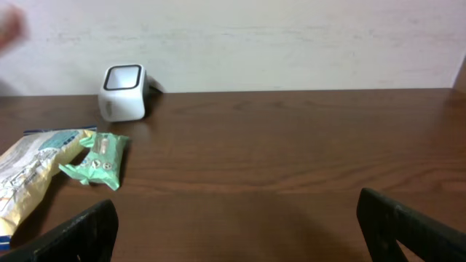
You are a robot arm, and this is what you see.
Q1. How big is the sideways gap from the hand to the green packet located at (97, 170), and which way (millimeters)? Answer in JSON. Positive means right.
A1. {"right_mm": -185}

Q2. Estimate depth: the green packet located at (97, 170). Give it in millimeters. Answer in JSON.
A2. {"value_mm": 325}

